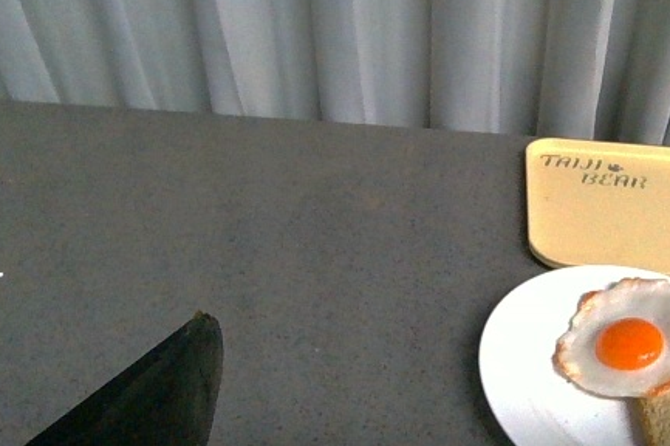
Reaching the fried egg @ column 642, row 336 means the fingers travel 14.0 centimetres to the right, 19.7 centimetres down and 21.9 centimetres forward.
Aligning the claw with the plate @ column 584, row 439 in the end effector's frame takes 9.3 centimetres to the right and 22.6 centimetres down.
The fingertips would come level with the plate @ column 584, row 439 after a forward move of 16.5 centimetres.
